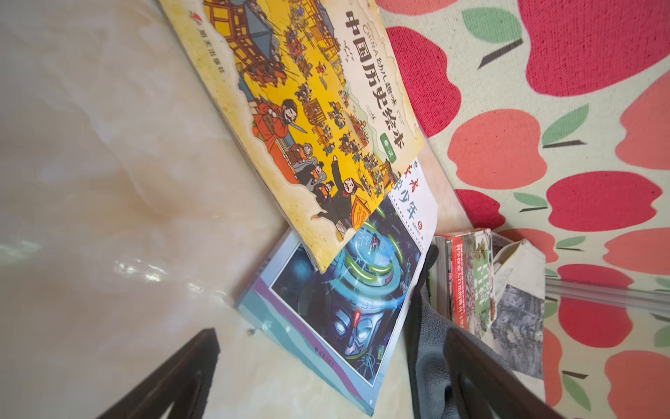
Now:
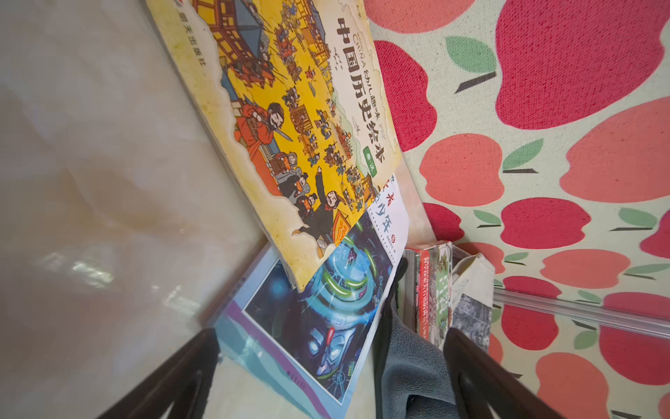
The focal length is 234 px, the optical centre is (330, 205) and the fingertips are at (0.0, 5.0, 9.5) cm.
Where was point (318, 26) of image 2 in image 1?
[326, 22]
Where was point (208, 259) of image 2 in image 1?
[237, 241]
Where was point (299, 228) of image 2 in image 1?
[317, 213]
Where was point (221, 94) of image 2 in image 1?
[239, 96]
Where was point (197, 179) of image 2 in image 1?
[223, 172]
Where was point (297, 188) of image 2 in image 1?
[314, 176]
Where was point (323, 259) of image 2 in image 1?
[343, 243]
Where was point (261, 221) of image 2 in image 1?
[281, 207]
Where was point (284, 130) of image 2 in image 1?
[298, 123]
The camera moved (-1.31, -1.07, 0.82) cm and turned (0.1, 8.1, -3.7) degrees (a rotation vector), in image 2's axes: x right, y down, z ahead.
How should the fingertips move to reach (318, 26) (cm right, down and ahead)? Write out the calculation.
Match in image 1: (326, 22)
Lens distortion: small, but non-square pixels can throw off triangulation
Depth ≈ 19.8 cm
Right of the camera ≈ -1.1 cm
Down from the camera ≈ -14.2 cm
Offset = (right, down, depth) - fingertips = (-1.1, -14.2, 19.8) - (0.0, 5.0, 9.5) = (-1.1, -19.2, 10.3) cm
Is that point where the fingertips would close? no
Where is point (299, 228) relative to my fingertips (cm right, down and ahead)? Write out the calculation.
Match in image 1: (317, 213)
Lens distortion: small
Without the rotation = (317, 213) rotated by (-0.1, -8.1, 3.7) degrees = (283, 212)
Shift in x = 283 - 299 = -16 px
Pixels from centre = 283 - 330 = -47 px
Depth = (focal length * move right - pixels from centre * move ahead) / shift = (234 * (-1.31) - (-47) * 0.82) / (-16) = (-306.54 - (-38.54)) / (-16) = -268 / (-16) = 16.8 cm
Right of the camera = (x - centre x) * depth / focal length = (299 - 330) * 16.8 / 234 = -2.2 cm
Down from the camera = (y - centre y) * depth / focal length = (228 - 205) * 16.8 / 234 = 1.7 cm
Offset = (right, down, depth) - fingertips = (-2.2, 1.7, 16.8) - (0.0, 5.0, 9.5) = (-2.2, -3.3, 7.3) cm
Is that point where the fingertips would close? no
